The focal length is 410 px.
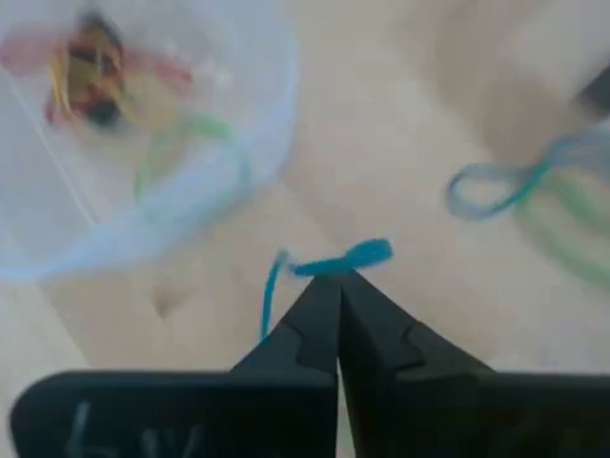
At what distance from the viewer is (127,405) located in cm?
3.3

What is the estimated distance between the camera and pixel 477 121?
0.218 meters

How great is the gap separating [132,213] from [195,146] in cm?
5.0

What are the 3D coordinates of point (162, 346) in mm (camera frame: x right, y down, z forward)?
(-75, 61, 213)

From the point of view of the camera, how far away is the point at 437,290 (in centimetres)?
20.7

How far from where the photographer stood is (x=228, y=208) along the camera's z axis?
221 millimetres

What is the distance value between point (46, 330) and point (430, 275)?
206 mm

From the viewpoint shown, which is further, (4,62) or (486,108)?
(4,62)

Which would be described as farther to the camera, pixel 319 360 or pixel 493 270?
pixel 493 270

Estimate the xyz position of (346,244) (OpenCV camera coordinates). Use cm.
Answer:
(2.1, 0.8, 21.4)

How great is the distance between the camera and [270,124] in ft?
0.740

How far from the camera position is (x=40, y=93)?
23.8 cm

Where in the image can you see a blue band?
(327, 266)

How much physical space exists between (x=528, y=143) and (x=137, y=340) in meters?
0.228

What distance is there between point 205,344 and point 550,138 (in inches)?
8.17

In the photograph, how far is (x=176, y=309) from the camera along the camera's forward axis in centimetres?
21.5

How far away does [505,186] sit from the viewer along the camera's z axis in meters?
0.213

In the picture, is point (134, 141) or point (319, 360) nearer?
point (319, 360)
